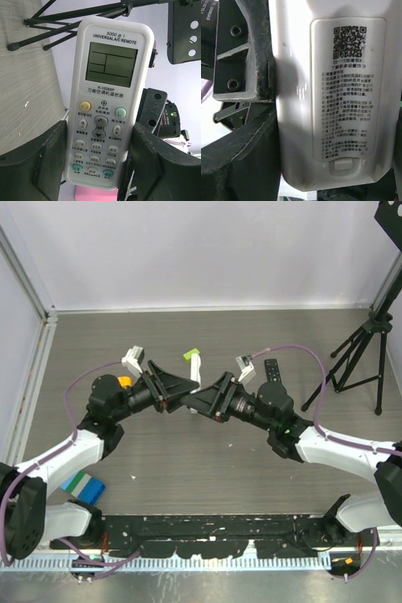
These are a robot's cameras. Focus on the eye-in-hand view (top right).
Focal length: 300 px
The battery cover seen at (348, 97) and pixel (209, 49) sit about 181 mm from each other.
The estimated distance from pixel (241, 197) to pixel (234, 107) is 238 mm.
The distance from pixel (280, 53) to pixel (241, 159) is 36 mm.
Between pixel (234, 107) and pixel (241, 159), the one that lies farther from the camera is pixel (234, 107).
The battery cover seen at (348, 97) is at a depth of 104 mm.
The distance separating pixel (350, 21) and pixel (286, 3) is roughly 20 mm.
The range from the camera to pixel (280, 53) is 102 mm.
Between pixel (209, 49) and pixel (350, 21), the one that comes first in depth is pixel (350, 21).
